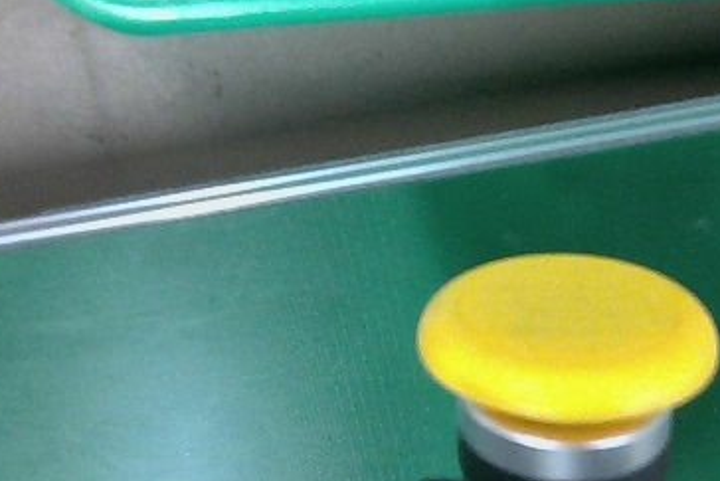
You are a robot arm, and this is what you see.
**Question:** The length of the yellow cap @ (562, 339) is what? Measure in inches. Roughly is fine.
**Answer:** It's 2 in long.

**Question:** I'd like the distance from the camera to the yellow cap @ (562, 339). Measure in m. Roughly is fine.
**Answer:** 0.13 m from the camera.

